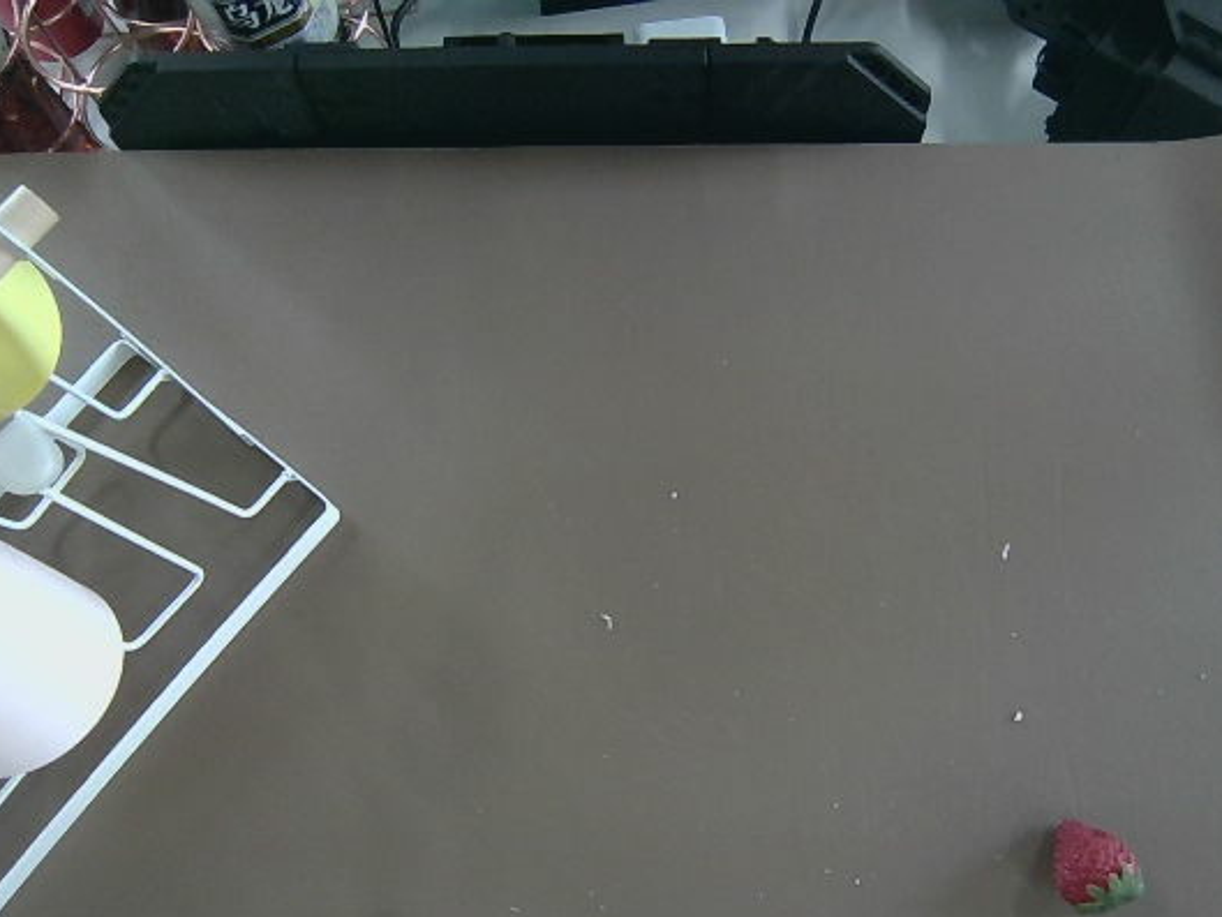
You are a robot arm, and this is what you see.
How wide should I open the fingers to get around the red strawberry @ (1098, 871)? That'd be about 3.1 centimetres.
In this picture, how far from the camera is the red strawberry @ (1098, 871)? Somewhere near 41.1 centimetres.
